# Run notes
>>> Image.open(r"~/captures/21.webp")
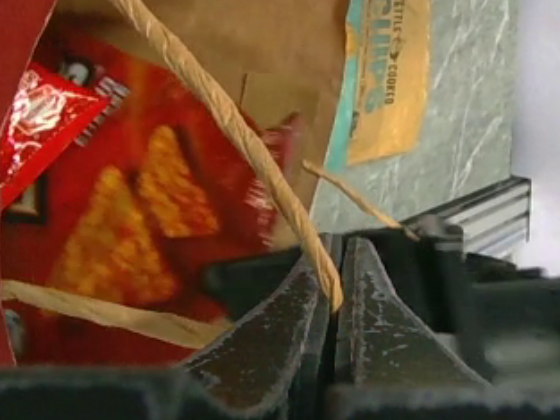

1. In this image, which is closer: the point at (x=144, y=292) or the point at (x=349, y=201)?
the point at (x=144, y=292)
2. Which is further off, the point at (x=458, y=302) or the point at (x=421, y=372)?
the point at (x=458, y=302)
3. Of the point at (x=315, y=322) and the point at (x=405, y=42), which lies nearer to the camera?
the point at (x=315, y=322)
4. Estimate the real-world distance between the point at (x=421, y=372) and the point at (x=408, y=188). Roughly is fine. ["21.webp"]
27 in
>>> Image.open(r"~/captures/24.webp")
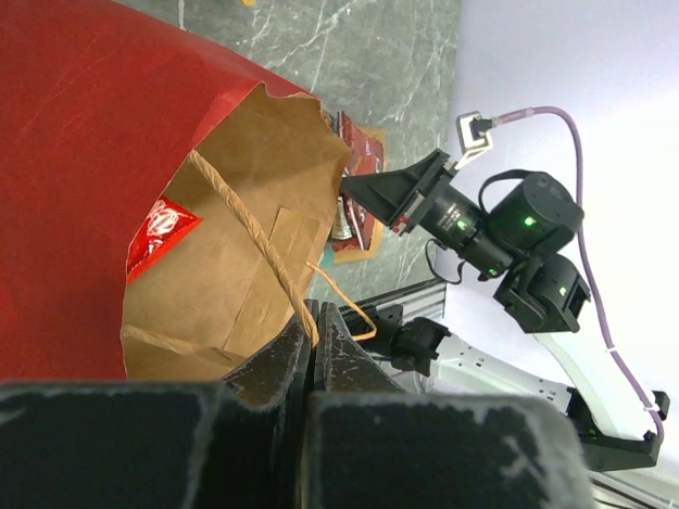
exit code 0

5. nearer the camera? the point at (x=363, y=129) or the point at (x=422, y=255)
the point at (x=363, y=129)
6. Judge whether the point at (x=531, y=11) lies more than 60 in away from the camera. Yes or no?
no
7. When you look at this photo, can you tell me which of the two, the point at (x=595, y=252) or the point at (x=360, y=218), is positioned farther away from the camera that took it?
the point at (x=595, y=252)
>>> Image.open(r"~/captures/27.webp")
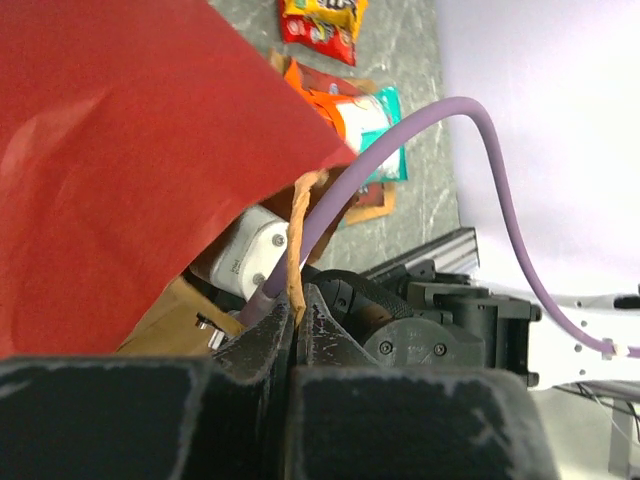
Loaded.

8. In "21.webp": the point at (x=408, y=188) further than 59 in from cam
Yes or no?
no
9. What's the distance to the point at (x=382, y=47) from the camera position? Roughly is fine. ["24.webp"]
27 in
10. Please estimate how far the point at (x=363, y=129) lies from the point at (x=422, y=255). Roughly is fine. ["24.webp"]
13 in
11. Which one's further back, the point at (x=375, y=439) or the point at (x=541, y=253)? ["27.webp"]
the point at (x=541, y=253)
